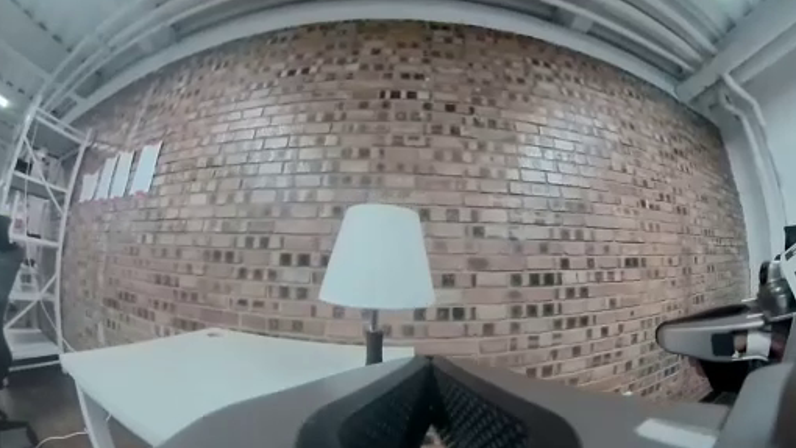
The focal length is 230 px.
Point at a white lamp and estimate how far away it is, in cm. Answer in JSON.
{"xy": [376, 267], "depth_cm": 35.8}
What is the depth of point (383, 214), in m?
0.392
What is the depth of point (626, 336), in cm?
85.2
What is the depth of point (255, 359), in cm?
52.2
